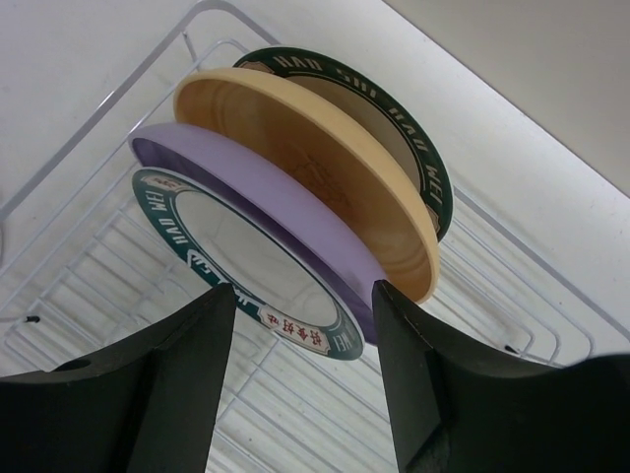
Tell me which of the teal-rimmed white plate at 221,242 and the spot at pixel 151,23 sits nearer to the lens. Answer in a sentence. The teal-rimmed white plate at 221,242 is the nearer one.
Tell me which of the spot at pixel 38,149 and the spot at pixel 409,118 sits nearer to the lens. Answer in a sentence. The spot at pixel 409,118 is the nearer one.
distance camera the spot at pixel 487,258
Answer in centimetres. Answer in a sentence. The camera is 38.7cm from the spot at pixel 487,258.
